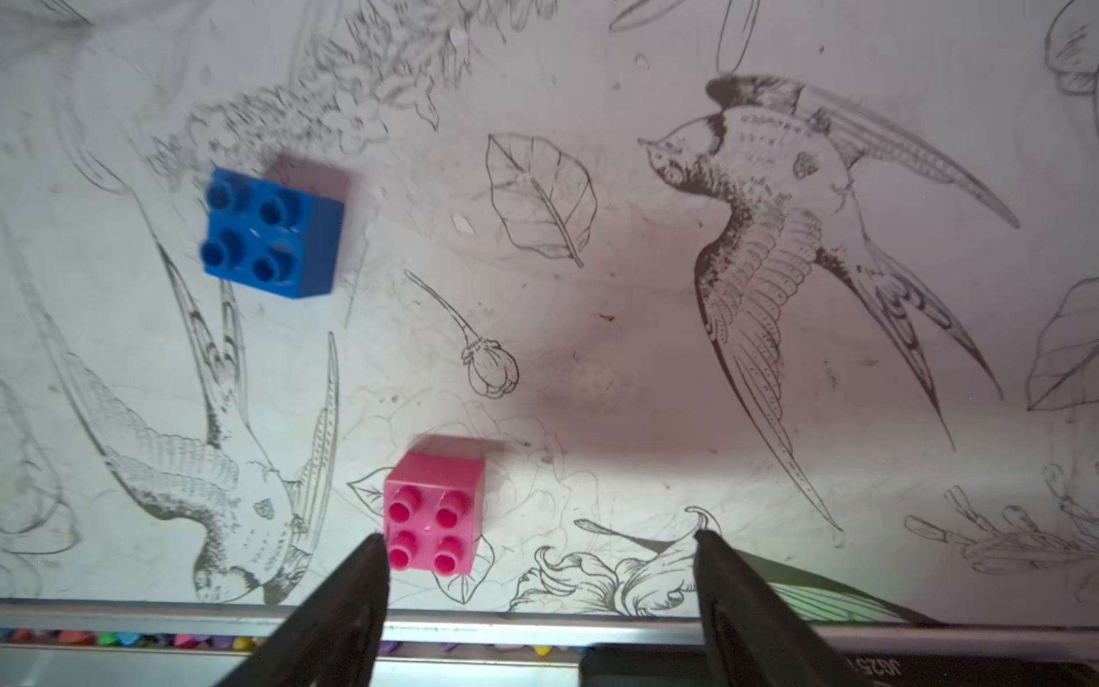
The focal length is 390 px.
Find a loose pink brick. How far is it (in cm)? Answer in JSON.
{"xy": [433, 518], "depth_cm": 12.9}
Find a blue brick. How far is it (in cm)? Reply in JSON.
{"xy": [270, 231], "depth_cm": 12.0}
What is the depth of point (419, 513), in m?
0.13
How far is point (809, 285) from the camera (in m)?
0.13
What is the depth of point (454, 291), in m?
0.14
